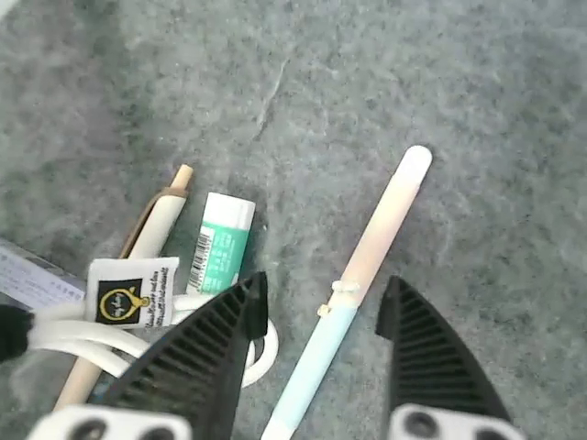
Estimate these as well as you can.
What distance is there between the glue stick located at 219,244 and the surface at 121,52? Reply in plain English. Estimated: 10.2 cm.
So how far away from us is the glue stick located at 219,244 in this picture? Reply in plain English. I'd say 16.4 cm.
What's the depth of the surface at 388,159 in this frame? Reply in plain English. Close to 18.0 cm.
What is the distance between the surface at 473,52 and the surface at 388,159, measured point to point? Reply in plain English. Somewhere around 6.0 cm.
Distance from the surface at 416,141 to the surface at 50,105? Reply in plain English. It comes to 16.6 cm.
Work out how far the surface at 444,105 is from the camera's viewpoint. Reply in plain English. Close to 18.0 cm.
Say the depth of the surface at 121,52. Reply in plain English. The surface at 121,52 sits about 18.9 cm away.
